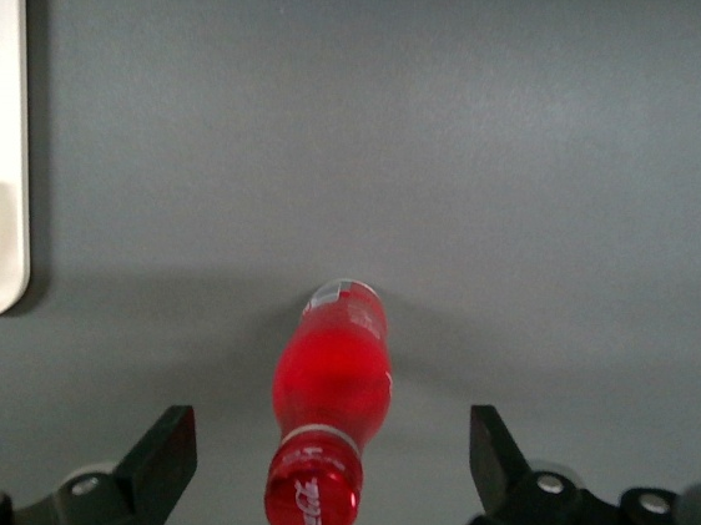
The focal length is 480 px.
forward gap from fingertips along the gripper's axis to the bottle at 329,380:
2 centimeters.
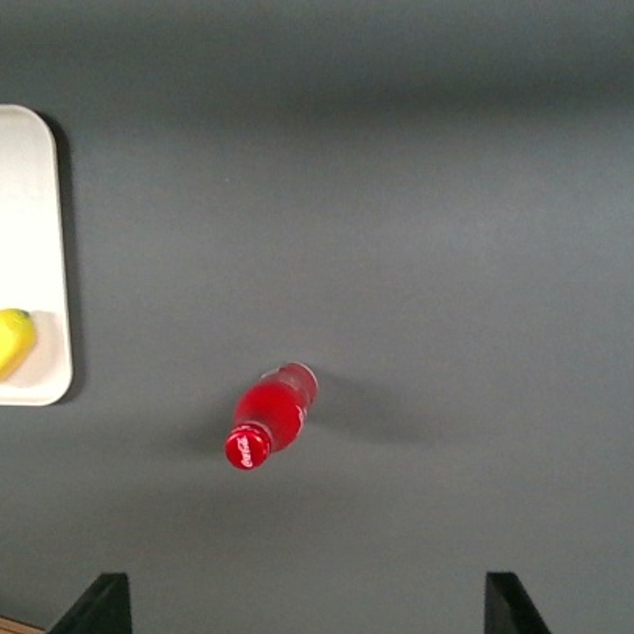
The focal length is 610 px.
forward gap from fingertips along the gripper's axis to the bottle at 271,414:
28 centimeters.
